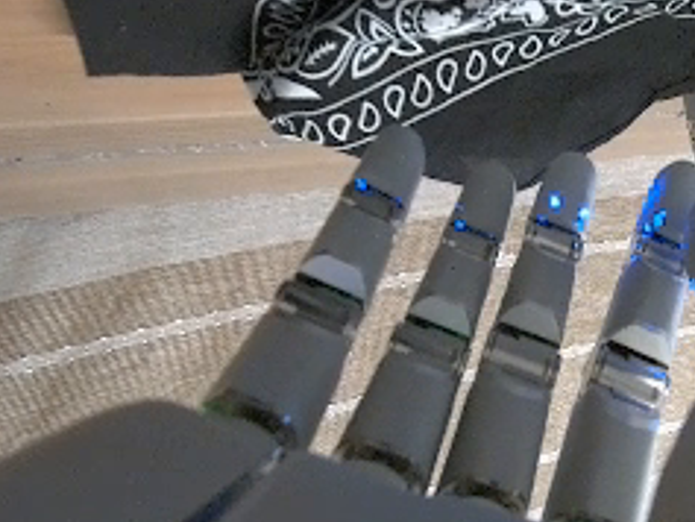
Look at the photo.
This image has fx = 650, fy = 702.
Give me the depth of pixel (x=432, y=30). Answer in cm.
19.6
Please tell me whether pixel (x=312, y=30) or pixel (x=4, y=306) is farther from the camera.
pixel (x=4, y=306)
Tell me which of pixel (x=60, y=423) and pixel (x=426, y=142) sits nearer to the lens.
pixel (x=426, y=142)
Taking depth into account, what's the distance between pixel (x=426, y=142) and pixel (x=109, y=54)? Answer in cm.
9.2
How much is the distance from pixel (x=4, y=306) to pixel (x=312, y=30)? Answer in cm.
53.7
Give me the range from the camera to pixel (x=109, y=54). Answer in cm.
22.6
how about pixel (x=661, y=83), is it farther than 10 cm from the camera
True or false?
True
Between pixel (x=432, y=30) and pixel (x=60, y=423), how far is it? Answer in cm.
56.9
